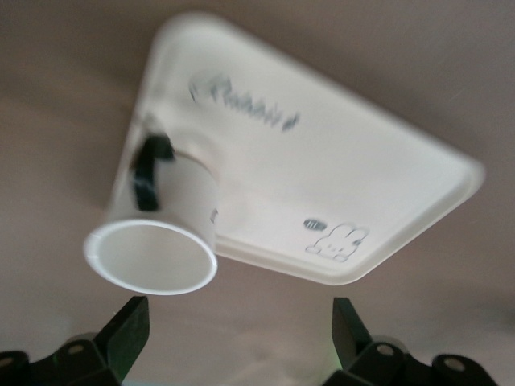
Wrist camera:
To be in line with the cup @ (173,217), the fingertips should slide 5.0 centimeters left.
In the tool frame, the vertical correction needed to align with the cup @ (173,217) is 4.3 centimeters up.
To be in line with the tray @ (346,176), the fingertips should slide 9.2 centimeters right.
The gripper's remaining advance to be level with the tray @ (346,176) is 13.7 centimeters.
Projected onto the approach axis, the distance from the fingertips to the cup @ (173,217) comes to 5.7 centimeters.
